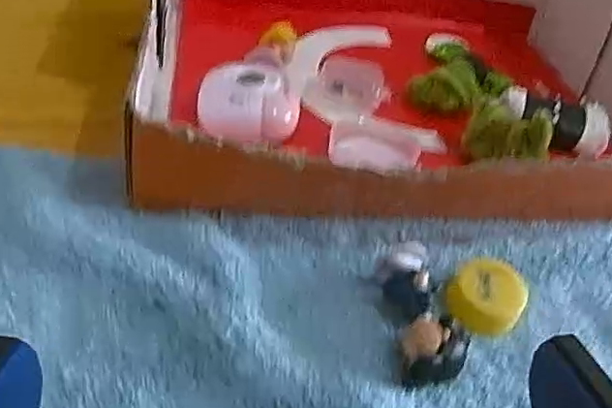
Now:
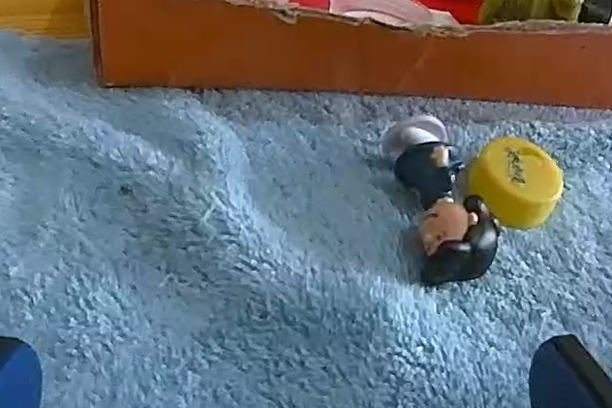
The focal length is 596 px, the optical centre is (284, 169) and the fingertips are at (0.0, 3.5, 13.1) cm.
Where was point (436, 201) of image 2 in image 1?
[416, 318]
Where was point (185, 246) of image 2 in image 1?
[210, 355]
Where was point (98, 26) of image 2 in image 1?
[131, 161]
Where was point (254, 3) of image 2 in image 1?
[267, 153]
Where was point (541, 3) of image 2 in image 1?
[517, 132]
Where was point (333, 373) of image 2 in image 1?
out of view
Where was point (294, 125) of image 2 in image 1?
[299, 248]
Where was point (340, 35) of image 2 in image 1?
[339, 178]
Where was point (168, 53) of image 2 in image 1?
[190, 183]
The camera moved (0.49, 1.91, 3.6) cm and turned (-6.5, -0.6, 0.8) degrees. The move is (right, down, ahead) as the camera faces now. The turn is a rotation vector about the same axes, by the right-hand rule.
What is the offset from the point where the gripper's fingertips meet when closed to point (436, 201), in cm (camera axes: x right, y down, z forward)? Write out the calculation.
In image 1: (416, 318)
Lens distortion: too large to triangulate
Depth by eye ≈ 17.1 cm
Right of the camera = (x - centre x) × depth / focal length = (436 - 284) × 17.1 / 596 = 4.4 cm
Down from the camera = (y - centre y) × depth / focal length = (201 - 169) × 17.1 / 596 = 0.9 cm
Offset = (right, down, depth) - fingertips = (4.4, 0.9, 17.1) - (0.0, 3.5, 13.1) = (4.4, -2.6, 4.0) cm
If I closed now, would that point be between the fingertips? no
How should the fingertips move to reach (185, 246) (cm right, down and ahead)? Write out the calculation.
In image 1: (210, 355)
Lens distortion: too large to triangulate
Depth by eye ≈ 16.0 cm
Right of the camera = (x - centre x) × depth / focal length = (185 - 284) × 16.0 / 596 = -2.7 cm
Down from the camera = (y - centre y) × depth / focal length = (246 - 169) × 16.0 / 596 = 2.1 cm
Offset = (right, down, depth) - fingertips = (-2.7, 2.1, 16.0) - (0.0, 3.5, 13.1) = (-2.7, -1.4, 2.9) cm
If I closed now, would that point be between the fingertips? no
